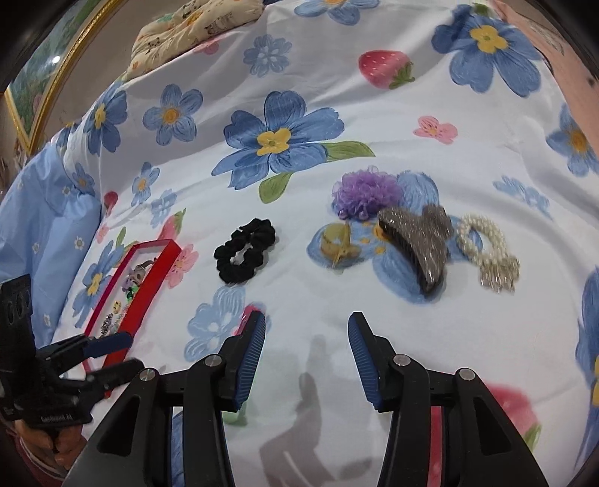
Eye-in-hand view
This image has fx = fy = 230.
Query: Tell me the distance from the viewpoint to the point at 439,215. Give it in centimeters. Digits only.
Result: 17.0
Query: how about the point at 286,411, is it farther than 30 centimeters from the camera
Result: no
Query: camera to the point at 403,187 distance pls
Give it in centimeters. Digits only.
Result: 24.9
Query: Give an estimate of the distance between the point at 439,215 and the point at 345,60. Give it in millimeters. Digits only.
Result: 410
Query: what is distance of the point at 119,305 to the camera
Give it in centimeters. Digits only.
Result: 34.5
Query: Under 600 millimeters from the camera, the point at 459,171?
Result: yes
